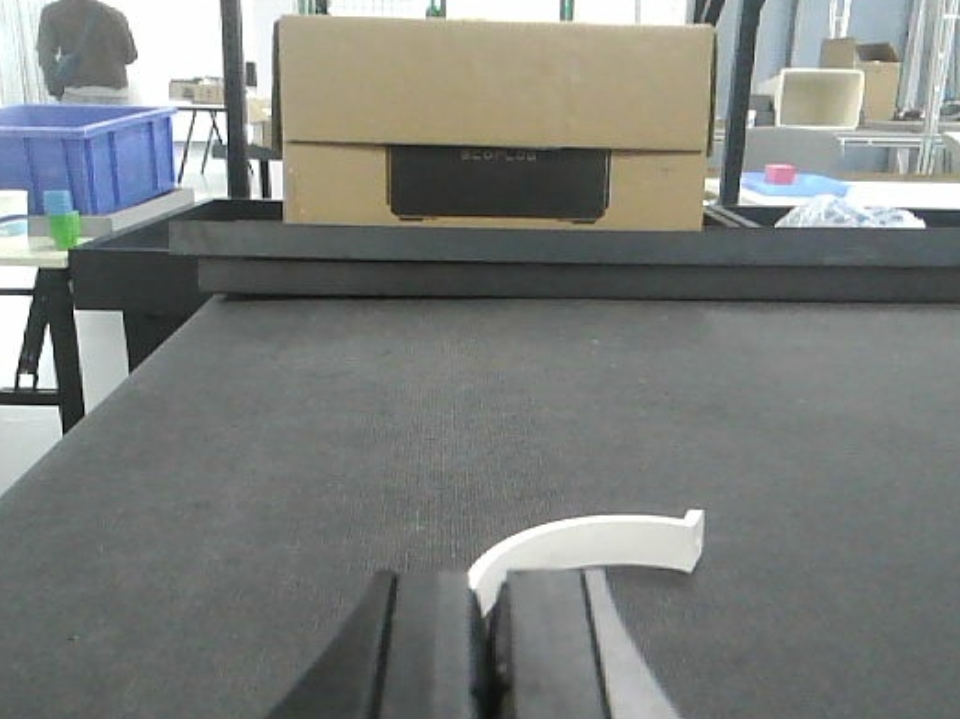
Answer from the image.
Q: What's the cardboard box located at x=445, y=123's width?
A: 0.2 metres.
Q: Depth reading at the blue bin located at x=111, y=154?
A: 1.5 metres.
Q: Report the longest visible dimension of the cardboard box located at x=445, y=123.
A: 0.5 metres.
